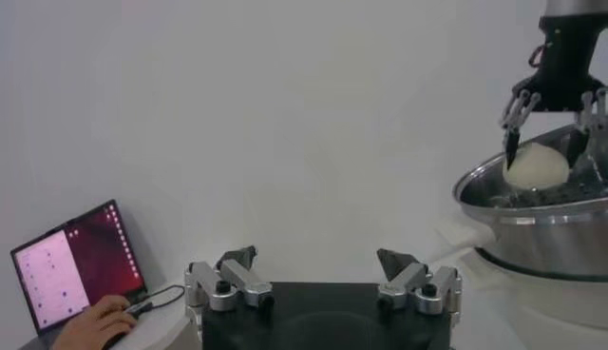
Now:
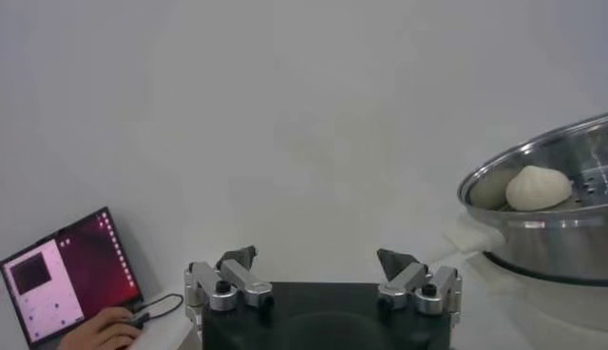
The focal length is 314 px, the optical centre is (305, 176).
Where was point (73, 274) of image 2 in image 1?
[80, 264]
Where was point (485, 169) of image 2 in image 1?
[482, 169]
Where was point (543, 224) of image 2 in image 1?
[534, 221]
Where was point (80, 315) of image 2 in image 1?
[86, 303]
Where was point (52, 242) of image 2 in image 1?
[61, 232]
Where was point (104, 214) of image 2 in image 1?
[111, 206]
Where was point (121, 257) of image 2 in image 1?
[126, 248]
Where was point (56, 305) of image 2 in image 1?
[64, 294]
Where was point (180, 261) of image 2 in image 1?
[184, 254]
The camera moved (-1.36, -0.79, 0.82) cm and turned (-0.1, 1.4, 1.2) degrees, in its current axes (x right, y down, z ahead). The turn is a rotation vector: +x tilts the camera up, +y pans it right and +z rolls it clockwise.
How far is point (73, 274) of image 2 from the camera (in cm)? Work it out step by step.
In image 1: (80, 264)
Lens distortion: small
Corrected for the turn = (80, 264) rotated by (0.1, -1.4, -1.2) degrees = (70, 270)
Parallax in y = 270 - 274 = -4 px, too small to triangulate
Depth: about 80.1 cm
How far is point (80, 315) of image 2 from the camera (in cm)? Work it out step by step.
In image 1: (86, 303)
Lens distortion: small
Corrected for the turn = (86, 303) rotated by (0.1, -1.4, -1.2) degrees = (77, 309)
Parallax in y = 309 - 315 = -6 px, too small to triangulate
Depth: about 79.8 cm
